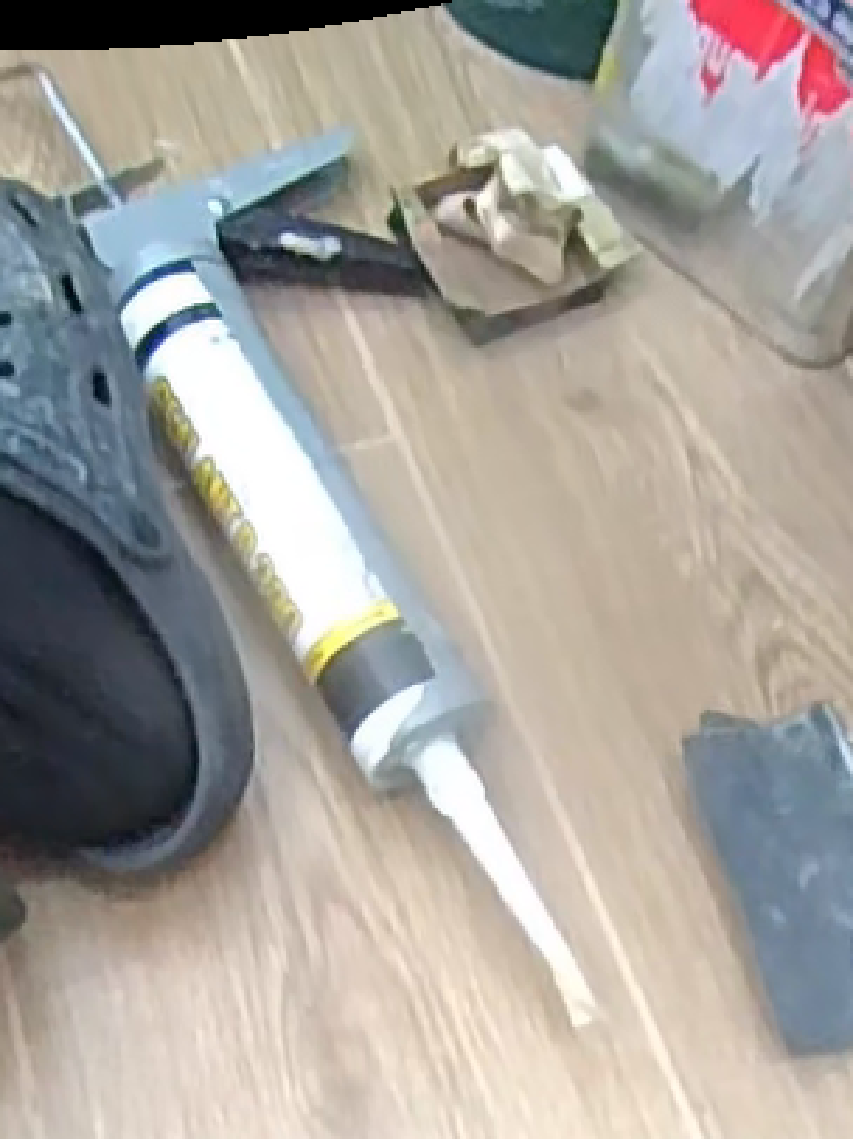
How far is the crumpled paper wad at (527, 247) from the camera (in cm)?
69.7
